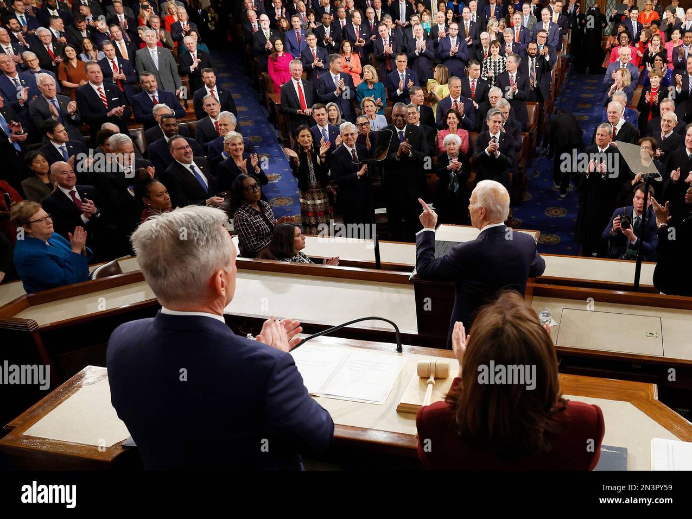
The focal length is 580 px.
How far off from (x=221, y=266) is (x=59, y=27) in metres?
7.52

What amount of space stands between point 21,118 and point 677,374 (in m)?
6.19

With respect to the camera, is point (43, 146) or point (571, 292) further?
point (43, 146)

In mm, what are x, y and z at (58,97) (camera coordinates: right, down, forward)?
(-2932, -1654, 5911)

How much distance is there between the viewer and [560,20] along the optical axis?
9.00m

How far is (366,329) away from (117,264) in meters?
1.86

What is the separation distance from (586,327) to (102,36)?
280 inches

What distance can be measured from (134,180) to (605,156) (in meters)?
3.79

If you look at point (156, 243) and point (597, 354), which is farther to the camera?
point (597, 354)

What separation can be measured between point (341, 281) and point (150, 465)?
6.36 ft

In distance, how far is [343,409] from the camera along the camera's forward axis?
1.81 meters

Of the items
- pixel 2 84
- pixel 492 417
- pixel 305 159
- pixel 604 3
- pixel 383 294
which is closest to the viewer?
pixel 492 417

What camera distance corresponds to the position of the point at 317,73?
7.61 metres

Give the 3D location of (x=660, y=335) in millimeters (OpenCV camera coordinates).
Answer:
(1333, 323, 2447)

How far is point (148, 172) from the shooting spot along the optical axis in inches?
173

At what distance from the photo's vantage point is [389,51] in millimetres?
8085

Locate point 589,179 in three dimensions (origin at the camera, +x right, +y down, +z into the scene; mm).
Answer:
(2023, -661, 4810)

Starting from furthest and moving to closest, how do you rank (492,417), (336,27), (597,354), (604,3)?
(604,3) > (336,27) > (597,354) > (492,417)

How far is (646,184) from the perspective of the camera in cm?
286

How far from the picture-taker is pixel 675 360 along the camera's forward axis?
2277mm

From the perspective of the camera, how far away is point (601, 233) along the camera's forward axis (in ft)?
15.9

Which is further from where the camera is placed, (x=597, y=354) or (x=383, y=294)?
(x=383, y=294)

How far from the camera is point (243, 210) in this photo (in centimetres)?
391
